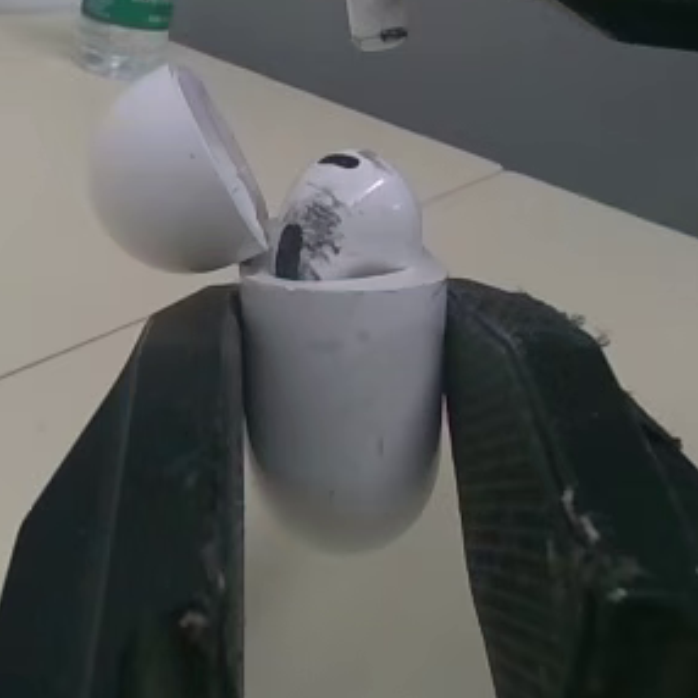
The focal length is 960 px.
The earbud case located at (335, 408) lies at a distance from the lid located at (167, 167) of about 3 cm.
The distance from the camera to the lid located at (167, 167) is 9 cm.
